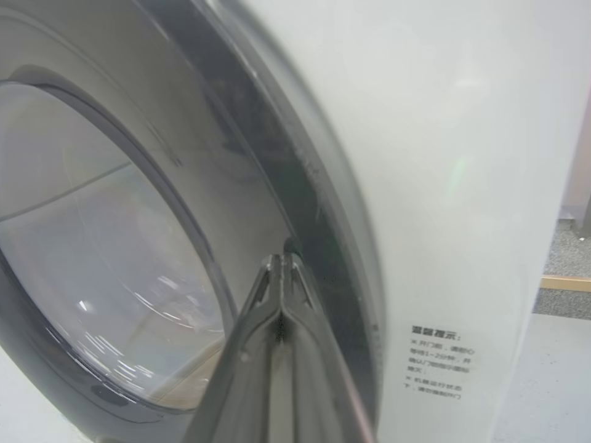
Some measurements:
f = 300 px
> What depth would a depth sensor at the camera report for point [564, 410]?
Around 57.8 cm
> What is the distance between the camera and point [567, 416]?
Around 56.5 cm
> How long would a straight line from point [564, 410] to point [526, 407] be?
Around 6.6 cm
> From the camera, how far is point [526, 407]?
Around 59.5 cm
